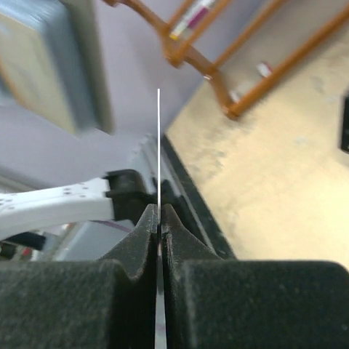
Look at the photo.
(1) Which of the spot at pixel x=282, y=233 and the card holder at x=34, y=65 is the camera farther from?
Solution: the spot at pixel x=282, y=233
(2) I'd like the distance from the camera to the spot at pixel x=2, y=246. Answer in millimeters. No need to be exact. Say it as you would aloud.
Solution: one thousand four hundred ninety-two millimetres
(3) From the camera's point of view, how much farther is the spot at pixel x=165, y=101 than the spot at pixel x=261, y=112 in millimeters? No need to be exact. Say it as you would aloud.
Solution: two hundred thirty-eight millimetres
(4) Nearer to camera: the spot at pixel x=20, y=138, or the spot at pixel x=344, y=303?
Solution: the spot at pixel x=344, y=303
